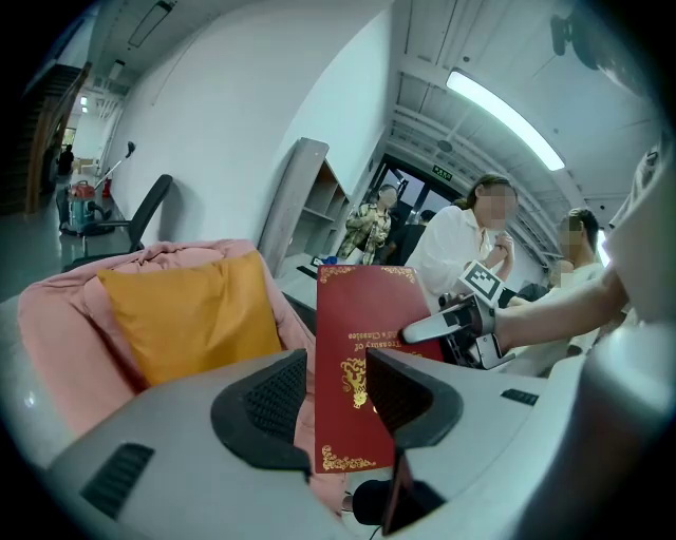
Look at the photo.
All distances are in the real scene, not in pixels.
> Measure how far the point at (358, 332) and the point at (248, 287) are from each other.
About 0.301 m.
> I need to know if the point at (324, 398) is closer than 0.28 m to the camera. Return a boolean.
true
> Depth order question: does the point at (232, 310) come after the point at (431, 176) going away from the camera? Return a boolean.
false
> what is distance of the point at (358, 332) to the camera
The point at (358, 332) sits about 0.202 m away.
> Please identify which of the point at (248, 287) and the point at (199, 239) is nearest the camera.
That's the point at (248, 287).
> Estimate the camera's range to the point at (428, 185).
Roughly 2.594 m.
